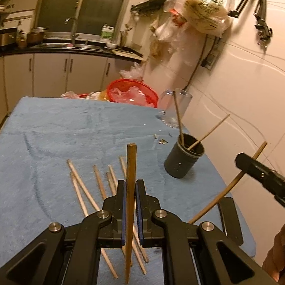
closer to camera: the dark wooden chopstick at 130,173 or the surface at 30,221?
Looks like the dark wooden chopstick at 130,173.
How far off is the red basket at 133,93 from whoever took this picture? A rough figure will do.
Roughly 812 millimeters.
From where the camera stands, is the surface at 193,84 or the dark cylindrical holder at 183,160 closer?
I'd say the dark cylindrical holder at 183,160.
